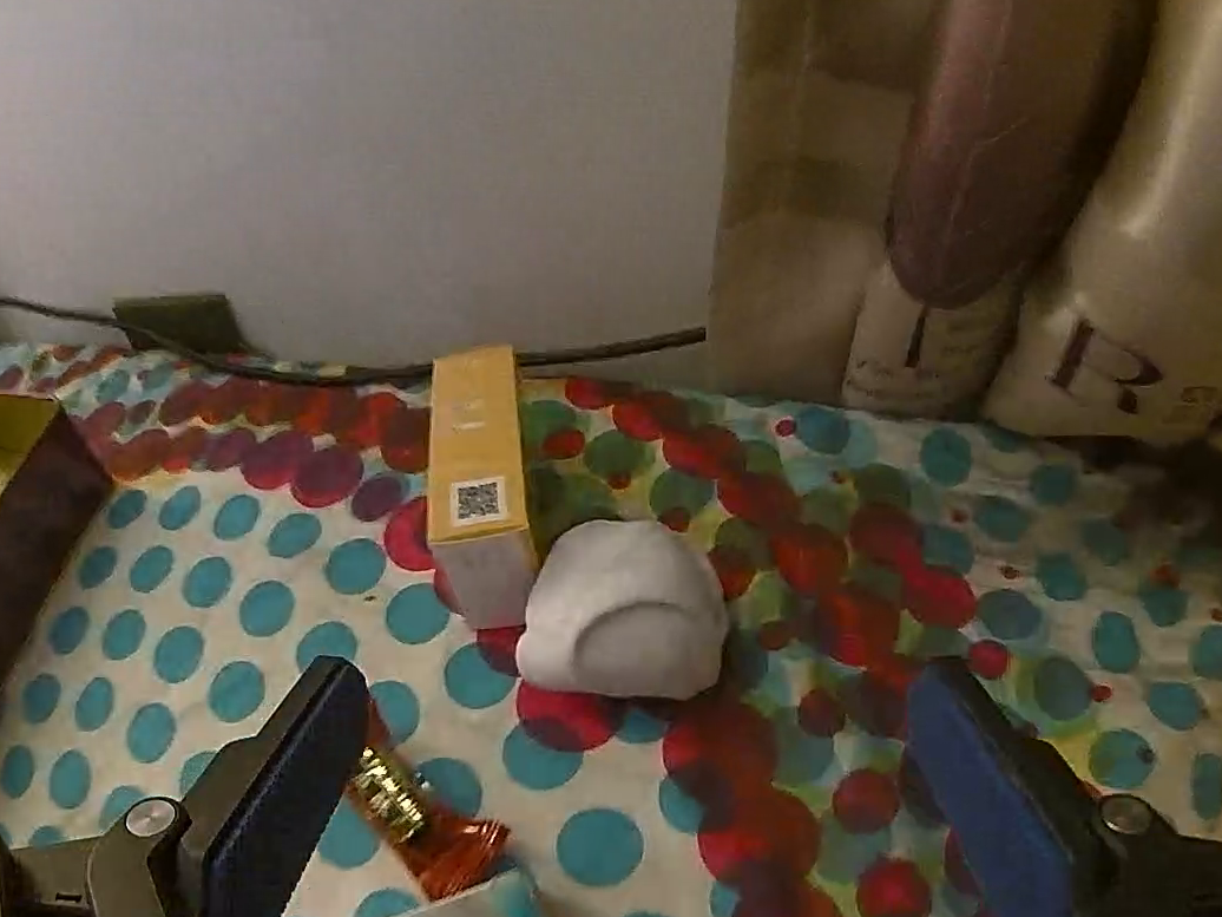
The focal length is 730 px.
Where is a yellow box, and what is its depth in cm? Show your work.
Location: (473, 506)
Endpoints: (427, 494), (524, 483)
Size in pixels = sqrt((524 - 427)^2 + (494 - 483)^2) = 98 px
True size: about 3.0 cm
Distance = focal length * true size / size in pixels = 730 * 3.0 / 98 = 22.3 cm
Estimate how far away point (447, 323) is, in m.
0.324
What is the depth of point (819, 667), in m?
0.216
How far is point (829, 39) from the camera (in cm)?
19.4
